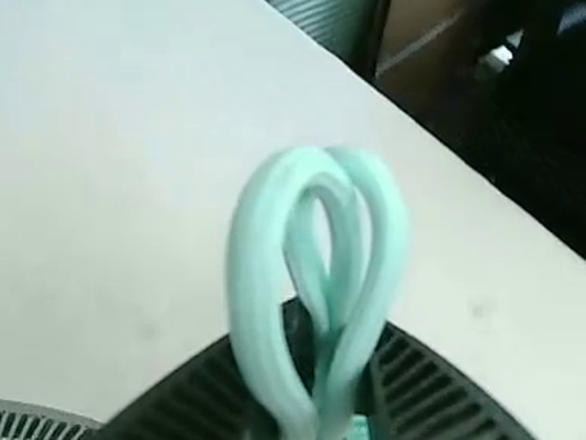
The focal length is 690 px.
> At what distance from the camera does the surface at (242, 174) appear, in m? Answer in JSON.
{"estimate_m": 0.509}
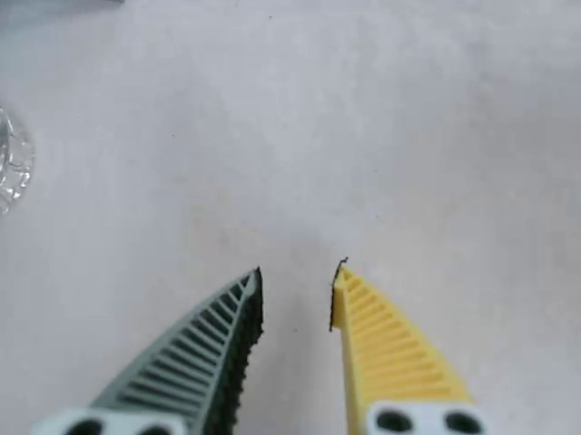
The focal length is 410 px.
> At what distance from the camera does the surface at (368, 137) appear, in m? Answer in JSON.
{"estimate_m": 0.162}
